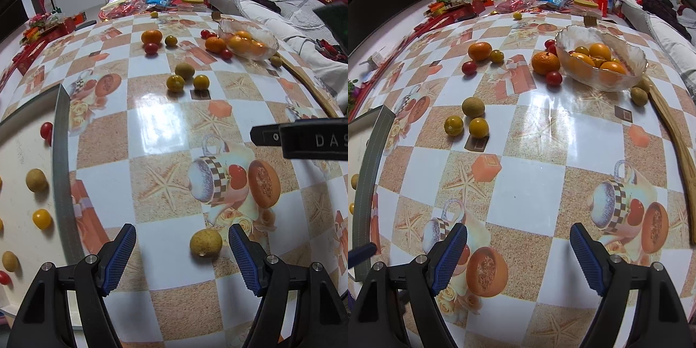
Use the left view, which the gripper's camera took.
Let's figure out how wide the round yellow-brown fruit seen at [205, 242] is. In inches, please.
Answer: 1.1 inches.
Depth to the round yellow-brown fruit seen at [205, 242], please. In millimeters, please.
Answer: 125 millimeters.
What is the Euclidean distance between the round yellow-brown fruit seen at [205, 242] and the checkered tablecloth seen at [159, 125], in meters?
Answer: 0.130 meters.
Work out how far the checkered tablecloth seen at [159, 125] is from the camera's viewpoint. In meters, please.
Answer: 0.176 meters.
